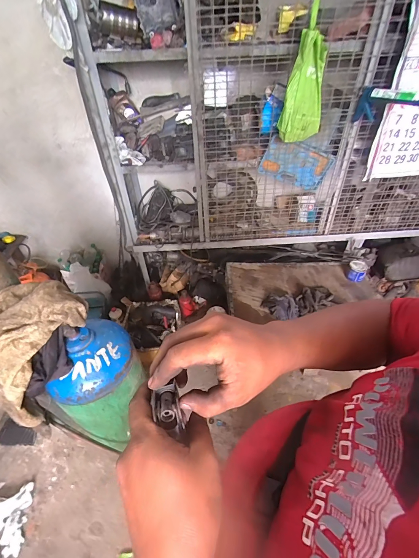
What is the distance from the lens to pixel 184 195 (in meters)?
1.97

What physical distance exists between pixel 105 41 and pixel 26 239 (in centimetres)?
148.9

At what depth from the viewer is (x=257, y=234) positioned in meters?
1.84

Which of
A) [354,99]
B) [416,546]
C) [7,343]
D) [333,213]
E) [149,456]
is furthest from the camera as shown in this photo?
[333,213]

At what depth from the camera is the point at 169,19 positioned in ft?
3.89

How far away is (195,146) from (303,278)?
0.98m

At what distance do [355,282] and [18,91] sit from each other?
85.98 inches

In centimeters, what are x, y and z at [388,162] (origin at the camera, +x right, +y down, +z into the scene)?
(102.2, -66.8, 161.1)

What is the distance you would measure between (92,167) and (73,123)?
0.857ft

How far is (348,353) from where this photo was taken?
398mm

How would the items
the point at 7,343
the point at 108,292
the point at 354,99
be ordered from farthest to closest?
the point at 108,292, the point at 354,99, the point at 7,343

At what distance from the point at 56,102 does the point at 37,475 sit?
195.6 cm

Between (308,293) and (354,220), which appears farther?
(354,220)

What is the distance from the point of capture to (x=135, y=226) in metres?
1.75

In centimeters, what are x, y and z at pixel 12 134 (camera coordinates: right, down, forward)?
(-115.5, -84.7, 165.5)

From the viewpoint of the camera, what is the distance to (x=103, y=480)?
1.36 m

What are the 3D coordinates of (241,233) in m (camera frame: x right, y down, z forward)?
(0.211, -0.298, 1.852)

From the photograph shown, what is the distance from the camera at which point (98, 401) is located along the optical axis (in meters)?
0.91

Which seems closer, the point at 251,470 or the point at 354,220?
the point at 251,470

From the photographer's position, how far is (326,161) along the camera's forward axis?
5.370 ft

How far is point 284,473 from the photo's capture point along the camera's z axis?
1.041ft

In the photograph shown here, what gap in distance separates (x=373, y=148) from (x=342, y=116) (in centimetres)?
25.6

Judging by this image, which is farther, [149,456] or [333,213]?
[333,213]
